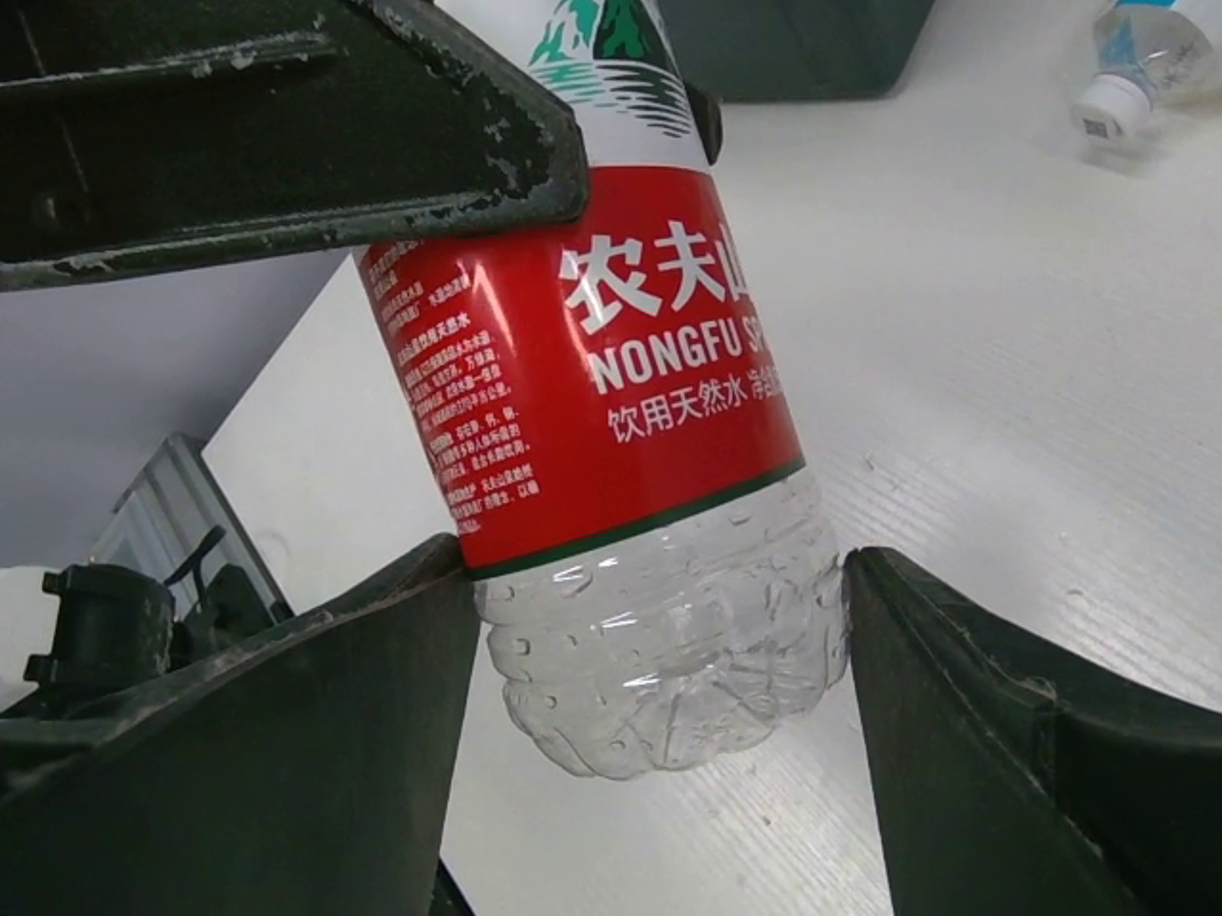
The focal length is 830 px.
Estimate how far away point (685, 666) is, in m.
0.118
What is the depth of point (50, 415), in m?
0.672
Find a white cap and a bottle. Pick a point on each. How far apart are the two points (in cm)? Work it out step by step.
White cap: at (1115, 104), depth ≈ 36.4 cm
Bottle: at (574, 331), depth ≈ 11.4 cm
Gap across the image ≈ 25.1 cm
Depth gap = 36.4 - 11.4 = 25.0 cm
Straight-line distance = √(gap across the image² + depth gap²) = √(25.1² + 25.0²) = 35.4 cm
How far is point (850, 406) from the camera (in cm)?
41.7
